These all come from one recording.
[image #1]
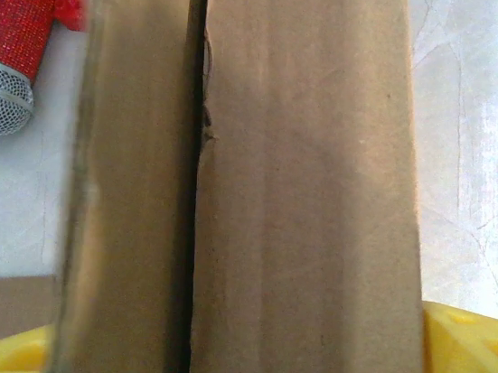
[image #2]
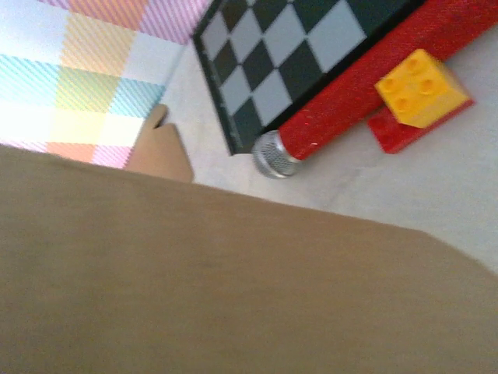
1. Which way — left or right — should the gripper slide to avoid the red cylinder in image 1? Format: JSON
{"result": "right"}
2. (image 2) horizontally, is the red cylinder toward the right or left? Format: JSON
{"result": "right"}
